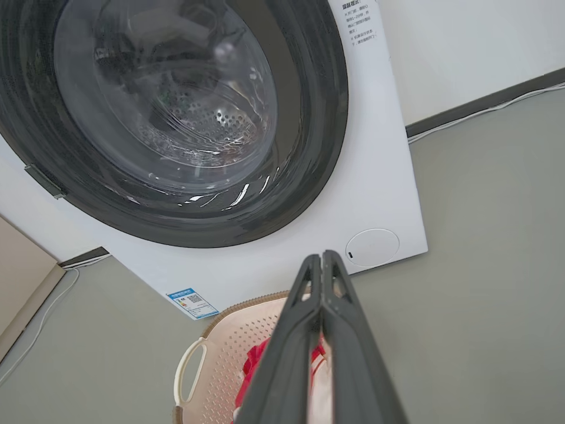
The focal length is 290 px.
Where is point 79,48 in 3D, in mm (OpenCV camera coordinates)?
(-269, -217, 410)

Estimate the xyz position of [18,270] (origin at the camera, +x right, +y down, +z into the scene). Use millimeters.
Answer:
(-1101, 243, 1317)

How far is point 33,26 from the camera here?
0.378 metres

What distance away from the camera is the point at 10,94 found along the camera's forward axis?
416mm

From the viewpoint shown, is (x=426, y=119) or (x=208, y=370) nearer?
(x=208, y=370)

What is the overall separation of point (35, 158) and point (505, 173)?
0.897 m

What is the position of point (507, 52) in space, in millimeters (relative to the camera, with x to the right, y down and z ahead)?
(602, -431, 706)

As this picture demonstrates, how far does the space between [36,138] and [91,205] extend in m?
0.123

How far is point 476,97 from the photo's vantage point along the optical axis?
79.8cm

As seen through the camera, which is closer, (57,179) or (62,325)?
(57,179)

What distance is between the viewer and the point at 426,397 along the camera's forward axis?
41.1cm

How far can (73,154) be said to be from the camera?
0.480 m

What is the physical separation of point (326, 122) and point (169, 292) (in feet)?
1.755

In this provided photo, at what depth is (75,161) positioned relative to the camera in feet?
1.587

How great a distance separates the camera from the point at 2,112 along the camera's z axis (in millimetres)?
426

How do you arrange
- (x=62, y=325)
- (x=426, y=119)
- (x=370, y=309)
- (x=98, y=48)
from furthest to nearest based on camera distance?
(x=62, y=325), (x=426, y=119), (x=370, y=309), (x=98, y=48)

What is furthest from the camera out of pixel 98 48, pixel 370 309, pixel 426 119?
pixel 426 119

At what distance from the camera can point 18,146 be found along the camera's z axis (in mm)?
454

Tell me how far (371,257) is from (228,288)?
331 mm

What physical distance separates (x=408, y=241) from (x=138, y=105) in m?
0.535

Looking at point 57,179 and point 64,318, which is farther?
point 64,318

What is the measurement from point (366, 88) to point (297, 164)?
0.147m

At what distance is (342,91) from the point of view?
37.3 cm
